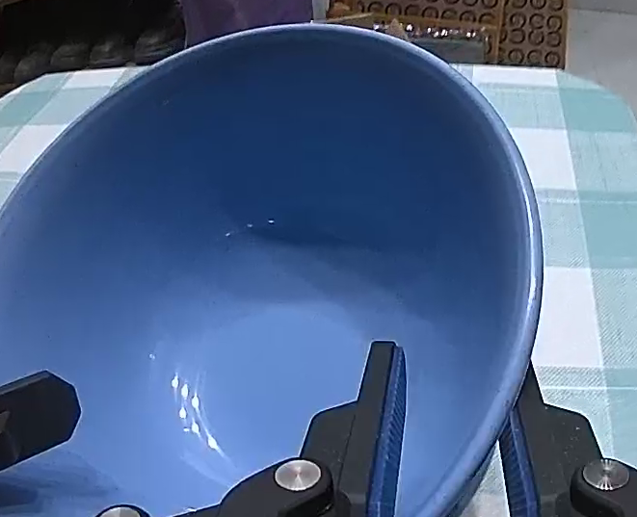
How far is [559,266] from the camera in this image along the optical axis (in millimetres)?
331

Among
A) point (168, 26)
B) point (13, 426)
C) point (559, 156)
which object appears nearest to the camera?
point (13, 426)

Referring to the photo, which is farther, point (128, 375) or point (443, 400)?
point (128, 375)

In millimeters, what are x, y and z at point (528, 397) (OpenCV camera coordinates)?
(37, 25, 99)

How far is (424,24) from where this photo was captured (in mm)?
1115

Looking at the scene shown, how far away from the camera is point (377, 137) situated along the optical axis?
17.6cm

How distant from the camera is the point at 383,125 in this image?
0.565 ft

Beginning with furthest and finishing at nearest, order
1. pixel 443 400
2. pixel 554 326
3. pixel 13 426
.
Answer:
pixel 554 326 → pixel 443 400 → pixel 13 426

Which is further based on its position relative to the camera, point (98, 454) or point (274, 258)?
point (274, 258)

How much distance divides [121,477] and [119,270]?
0.073 metres

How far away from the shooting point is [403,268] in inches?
7.18

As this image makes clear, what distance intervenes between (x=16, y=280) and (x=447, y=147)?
5.64 inches

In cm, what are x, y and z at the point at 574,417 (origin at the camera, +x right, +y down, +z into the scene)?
(4.3, 2.8, 9.3)

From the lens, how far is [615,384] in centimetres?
26.7

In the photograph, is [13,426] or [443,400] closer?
[13,426]

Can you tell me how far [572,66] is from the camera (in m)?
1.379

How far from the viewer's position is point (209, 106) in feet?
0.651

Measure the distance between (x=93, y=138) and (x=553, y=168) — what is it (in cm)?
32.1

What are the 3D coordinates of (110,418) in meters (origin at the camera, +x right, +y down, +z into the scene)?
(-0.071, 0.053, 0.183)

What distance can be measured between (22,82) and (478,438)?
137.4 centimetres

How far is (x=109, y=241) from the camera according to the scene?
0.203 meters

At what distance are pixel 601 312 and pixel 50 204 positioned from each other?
0.278m

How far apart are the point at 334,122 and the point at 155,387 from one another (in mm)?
109
